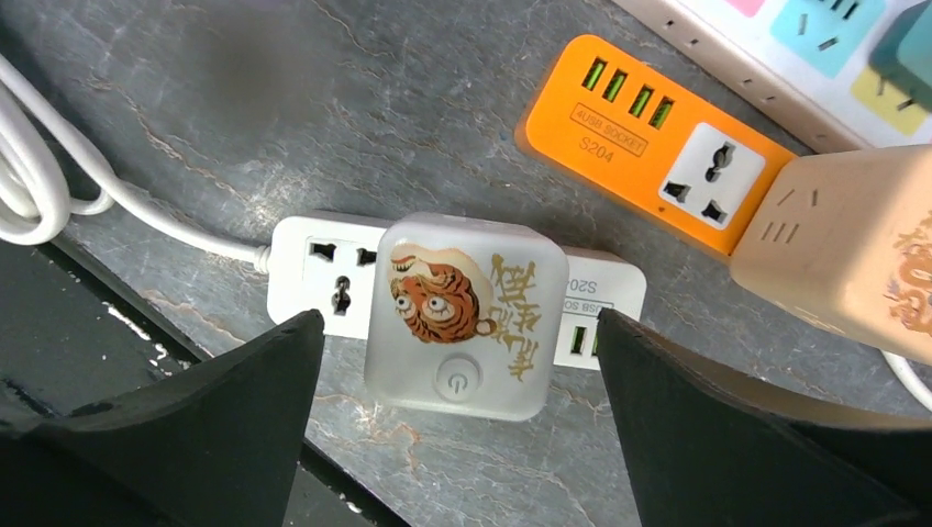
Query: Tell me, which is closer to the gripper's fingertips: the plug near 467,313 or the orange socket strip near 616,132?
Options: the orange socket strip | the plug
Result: the plug
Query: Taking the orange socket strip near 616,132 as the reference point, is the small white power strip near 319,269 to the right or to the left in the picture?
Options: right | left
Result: left
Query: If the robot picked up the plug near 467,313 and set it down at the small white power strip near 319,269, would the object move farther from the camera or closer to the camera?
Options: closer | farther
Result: farther
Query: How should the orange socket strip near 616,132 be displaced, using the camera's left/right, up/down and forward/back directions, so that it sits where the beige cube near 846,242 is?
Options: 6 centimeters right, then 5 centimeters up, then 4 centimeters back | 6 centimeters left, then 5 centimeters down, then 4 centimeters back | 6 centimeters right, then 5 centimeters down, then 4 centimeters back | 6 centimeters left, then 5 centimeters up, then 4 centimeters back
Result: 6 centimeters right, then 5 centimeters down, then 4 centimeters back
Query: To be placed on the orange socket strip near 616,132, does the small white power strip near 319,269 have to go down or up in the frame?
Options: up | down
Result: up
